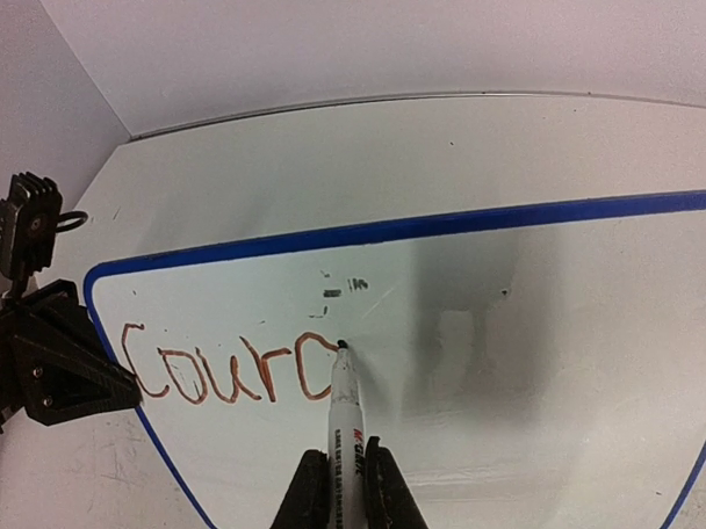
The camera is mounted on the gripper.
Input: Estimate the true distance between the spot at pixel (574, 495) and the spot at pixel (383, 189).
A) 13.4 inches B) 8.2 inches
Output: A
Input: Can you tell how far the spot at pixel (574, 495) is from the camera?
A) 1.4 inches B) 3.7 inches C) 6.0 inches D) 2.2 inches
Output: C
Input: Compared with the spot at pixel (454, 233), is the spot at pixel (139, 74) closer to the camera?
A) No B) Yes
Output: A
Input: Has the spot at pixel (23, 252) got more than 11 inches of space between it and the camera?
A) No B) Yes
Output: A
